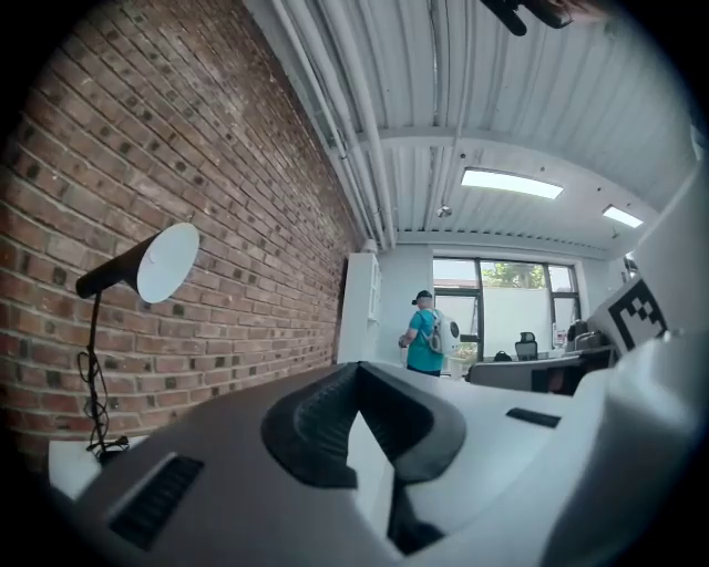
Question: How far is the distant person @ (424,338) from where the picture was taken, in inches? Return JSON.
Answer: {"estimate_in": 66.8}

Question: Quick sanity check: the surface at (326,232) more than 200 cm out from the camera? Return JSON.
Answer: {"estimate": false}

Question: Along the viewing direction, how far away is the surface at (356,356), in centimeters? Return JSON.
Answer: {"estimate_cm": 142.1}

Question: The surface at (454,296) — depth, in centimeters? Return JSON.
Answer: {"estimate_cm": 272.5}

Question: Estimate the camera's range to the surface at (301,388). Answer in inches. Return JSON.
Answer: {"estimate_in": 2.8}

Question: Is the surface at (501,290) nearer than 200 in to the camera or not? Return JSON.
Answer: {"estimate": true}

